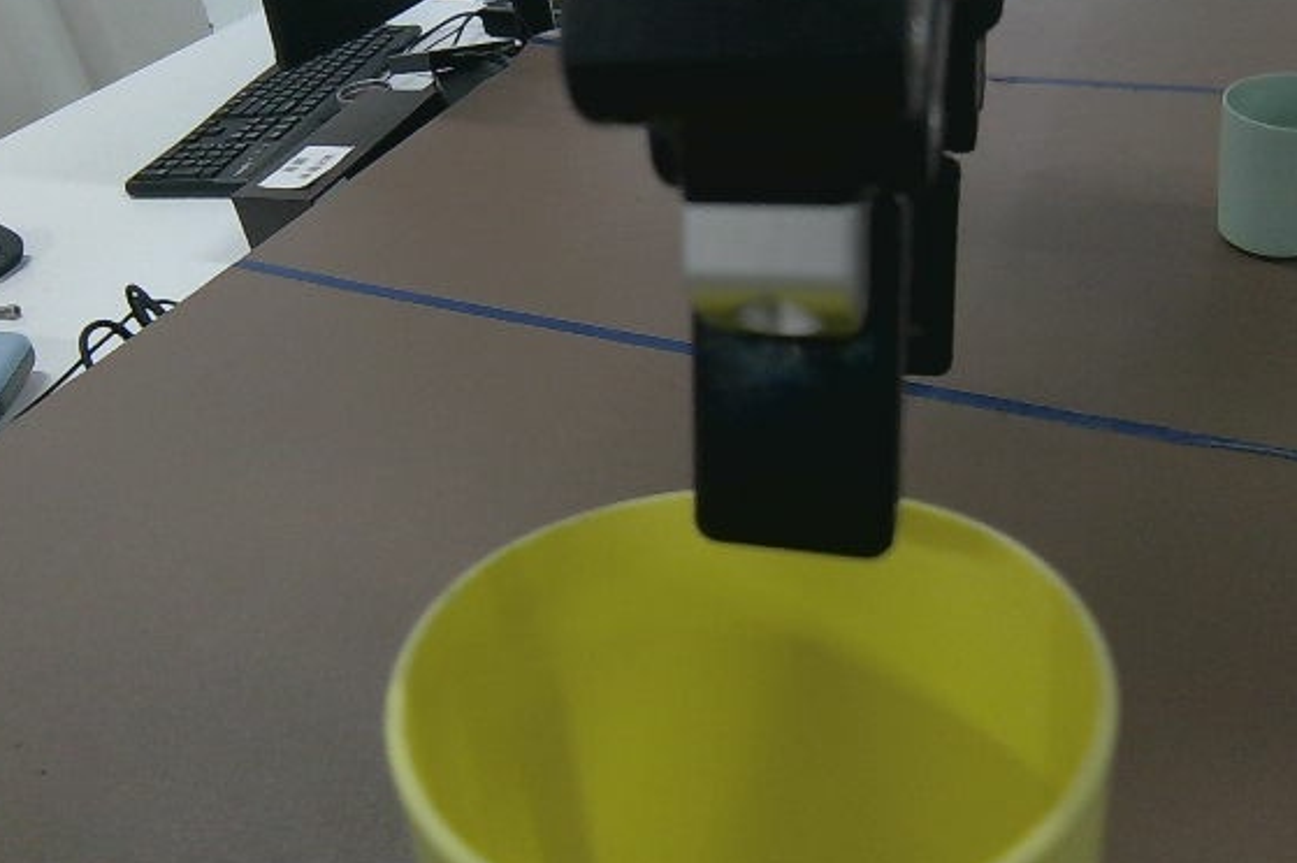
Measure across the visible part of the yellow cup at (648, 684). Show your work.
Real span ≈ 7.0 cm
Opposite edges: (390, 684), (1114, 684)
Span in the image = 1114 - 390 = 724 px
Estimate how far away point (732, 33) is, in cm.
9.9
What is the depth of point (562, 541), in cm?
12.5
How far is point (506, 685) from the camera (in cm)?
12.0
